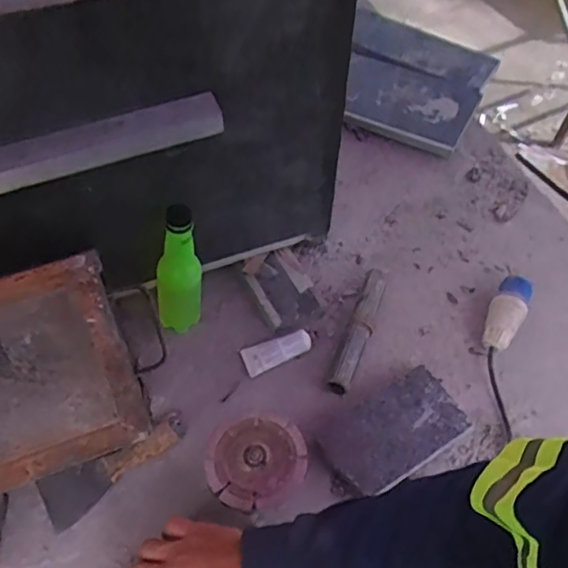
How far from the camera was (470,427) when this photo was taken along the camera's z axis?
76.0cm

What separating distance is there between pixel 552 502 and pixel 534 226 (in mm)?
668

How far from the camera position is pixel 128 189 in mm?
683

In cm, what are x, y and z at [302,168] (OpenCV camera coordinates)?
(2.4, -15.0, 78.3)

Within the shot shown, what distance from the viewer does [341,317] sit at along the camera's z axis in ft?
2.768

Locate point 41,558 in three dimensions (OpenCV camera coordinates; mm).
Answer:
(-265, 301, 660)

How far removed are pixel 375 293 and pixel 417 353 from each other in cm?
9.9

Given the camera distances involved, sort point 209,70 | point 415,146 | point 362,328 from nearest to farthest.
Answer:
1. point 209,70
2. point 362,328
3. point 415,146

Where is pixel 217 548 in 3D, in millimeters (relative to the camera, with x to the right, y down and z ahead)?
(-59, 233, 532)

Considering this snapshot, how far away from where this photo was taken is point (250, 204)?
2.646 ft

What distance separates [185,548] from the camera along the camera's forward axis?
55.4cm

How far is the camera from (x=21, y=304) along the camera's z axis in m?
0.596

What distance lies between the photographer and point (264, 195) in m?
0.804

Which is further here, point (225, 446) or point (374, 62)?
point (374, 62)

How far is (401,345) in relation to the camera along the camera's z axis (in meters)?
0.810

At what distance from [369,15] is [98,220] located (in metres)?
0.871

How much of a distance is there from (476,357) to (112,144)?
1.768 feet

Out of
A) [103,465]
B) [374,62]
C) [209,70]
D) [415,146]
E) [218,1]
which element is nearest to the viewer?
[218,1]

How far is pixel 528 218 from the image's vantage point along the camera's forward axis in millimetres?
975

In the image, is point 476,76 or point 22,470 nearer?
point 22,470

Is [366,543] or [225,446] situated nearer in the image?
[366,543]

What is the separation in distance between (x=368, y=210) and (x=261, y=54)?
390 millimetres

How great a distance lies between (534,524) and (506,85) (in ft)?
7.601
